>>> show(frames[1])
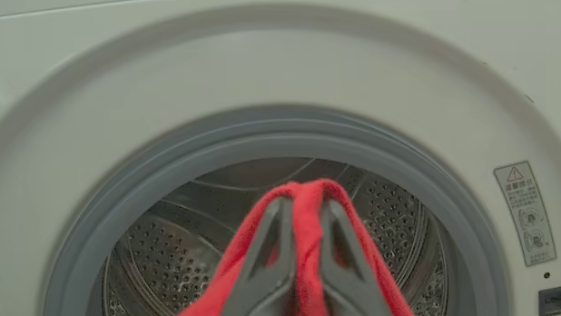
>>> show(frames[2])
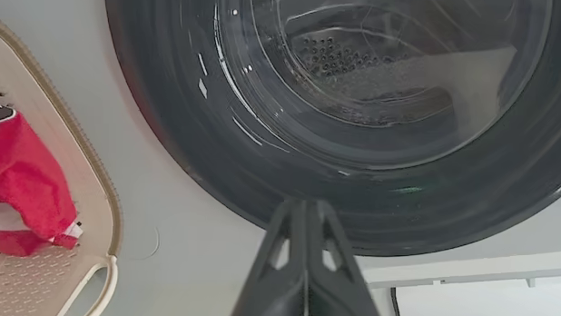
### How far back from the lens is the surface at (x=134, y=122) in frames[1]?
roughly 11.7 inches

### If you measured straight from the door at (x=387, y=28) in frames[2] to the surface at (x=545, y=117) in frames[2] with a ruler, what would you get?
roughly 6.5 inches

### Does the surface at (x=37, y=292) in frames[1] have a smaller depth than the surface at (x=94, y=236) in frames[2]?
yes

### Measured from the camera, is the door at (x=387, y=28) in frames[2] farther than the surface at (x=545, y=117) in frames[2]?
yes

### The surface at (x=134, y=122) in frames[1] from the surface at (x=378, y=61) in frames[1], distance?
roughly 6.4 inches

